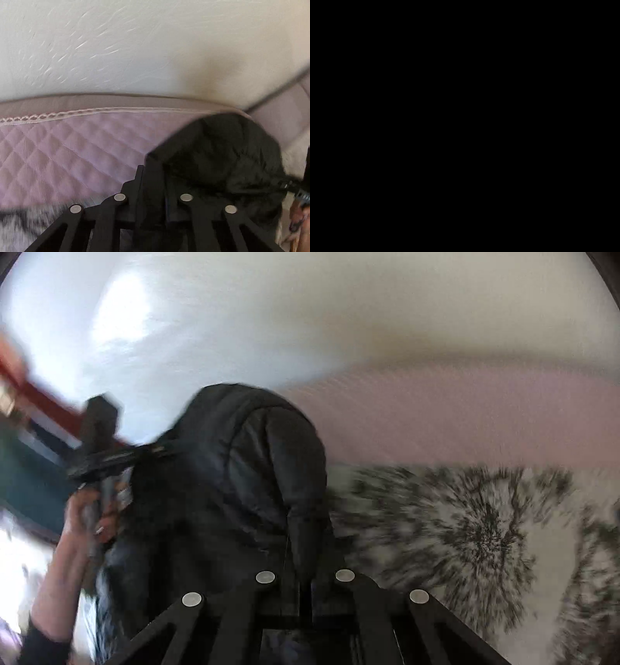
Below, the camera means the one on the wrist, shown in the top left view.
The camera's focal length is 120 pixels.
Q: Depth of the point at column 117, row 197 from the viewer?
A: 8.0 cm
